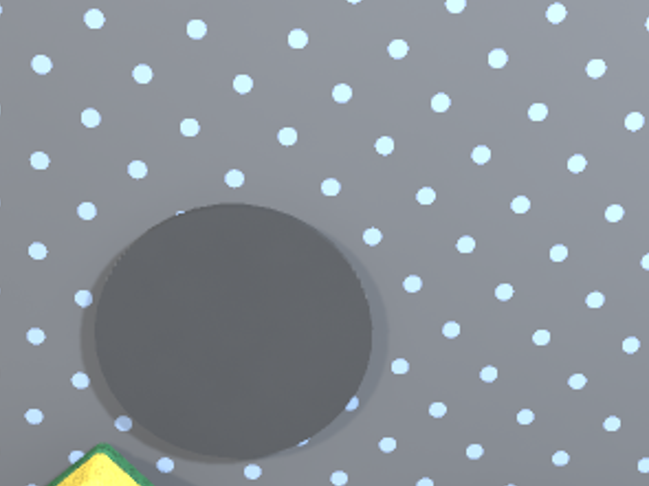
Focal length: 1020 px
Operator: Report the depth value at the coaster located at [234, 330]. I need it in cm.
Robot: About 34.1 cm.
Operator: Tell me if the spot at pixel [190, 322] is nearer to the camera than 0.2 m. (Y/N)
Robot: N.
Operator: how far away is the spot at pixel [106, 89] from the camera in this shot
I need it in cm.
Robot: About 31.3 cm.
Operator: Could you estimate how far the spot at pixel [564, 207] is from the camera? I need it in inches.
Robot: About 13.2 in.
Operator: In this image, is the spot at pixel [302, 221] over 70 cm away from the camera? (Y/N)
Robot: N.
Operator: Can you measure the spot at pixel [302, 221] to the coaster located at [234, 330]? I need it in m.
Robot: About 0.044 m.
